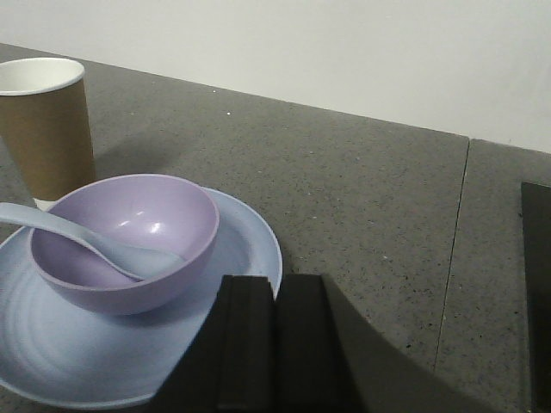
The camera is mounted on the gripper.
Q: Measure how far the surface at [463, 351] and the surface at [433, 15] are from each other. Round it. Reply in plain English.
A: The surface at [463, 351] and the surface at [433, 15] sit about 41 cm from each other.
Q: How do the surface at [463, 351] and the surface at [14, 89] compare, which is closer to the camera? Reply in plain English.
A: For the surface at [463, 351] versus the surface at [14, 89], closer to the camera is the surface at [463, 351].
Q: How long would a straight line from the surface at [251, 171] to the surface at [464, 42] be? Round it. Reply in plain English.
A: Between the surface at [251, 171] and the surface at [464, 42], the distance is 31 cm.
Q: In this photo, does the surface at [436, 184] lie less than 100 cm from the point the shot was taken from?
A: Yes.
